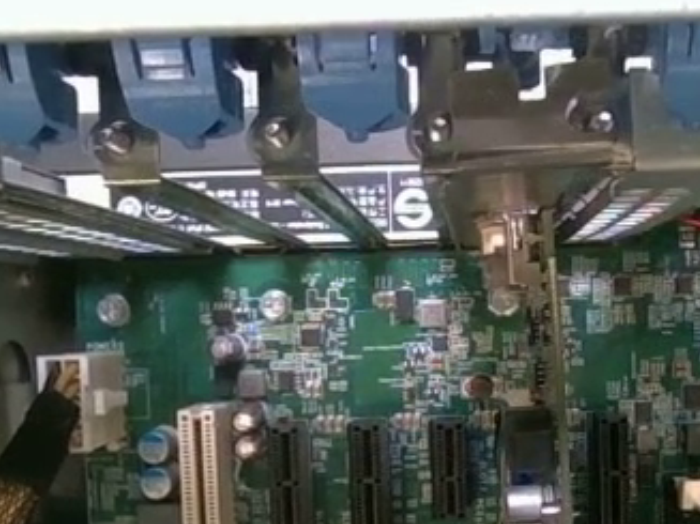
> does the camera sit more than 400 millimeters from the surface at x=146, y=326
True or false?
false
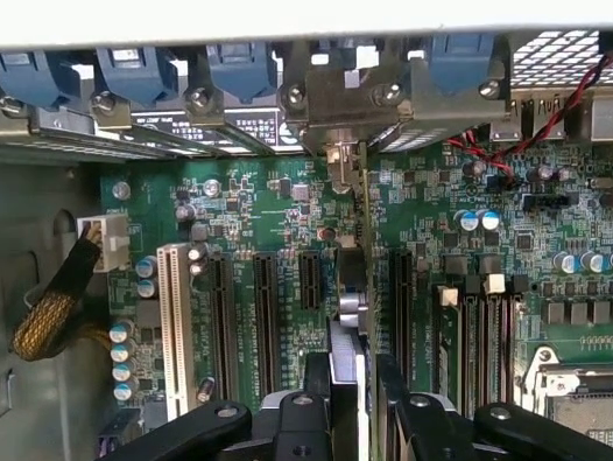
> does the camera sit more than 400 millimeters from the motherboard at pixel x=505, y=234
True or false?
false
